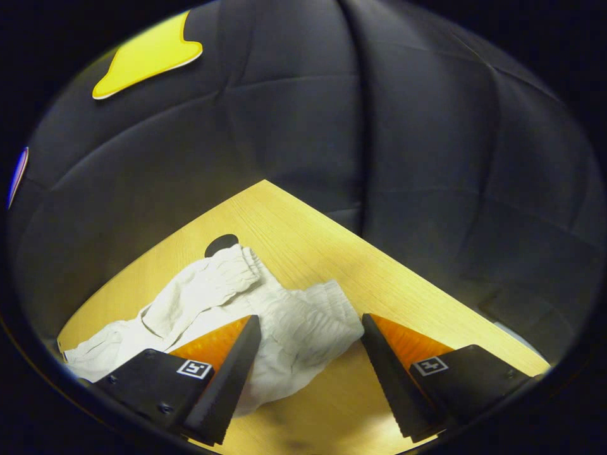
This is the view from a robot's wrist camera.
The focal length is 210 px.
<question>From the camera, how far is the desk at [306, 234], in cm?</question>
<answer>That's 24.9 cm.</answer>
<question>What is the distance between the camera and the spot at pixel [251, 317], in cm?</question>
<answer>I'd say 13.6 cm.</answer>
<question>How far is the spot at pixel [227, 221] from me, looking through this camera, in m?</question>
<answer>The camera is 0.316 m from the spot at pixel [227, 221].</answer>
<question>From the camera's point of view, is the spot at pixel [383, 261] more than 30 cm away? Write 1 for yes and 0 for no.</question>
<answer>0</answer>
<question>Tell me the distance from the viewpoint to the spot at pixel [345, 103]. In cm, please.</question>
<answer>Estimated at 33.1 cm.</answer>
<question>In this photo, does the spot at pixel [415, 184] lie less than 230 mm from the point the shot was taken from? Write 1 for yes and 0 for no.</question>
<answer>0</answer>
